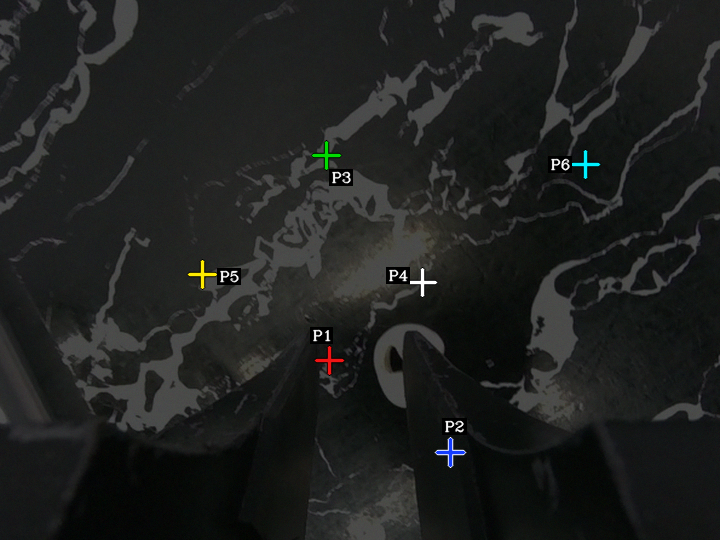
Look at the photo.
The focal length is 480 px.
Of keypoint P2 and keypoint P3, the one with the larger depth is keypoint P3.
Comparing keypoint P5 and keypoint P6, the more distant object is keypoint P5.
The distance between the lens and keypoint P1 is 176 mm.
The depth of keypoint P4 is 169 mm.
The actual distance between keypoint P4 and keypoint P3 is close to 61 mm.
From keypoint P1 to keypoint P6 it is 112 mm.
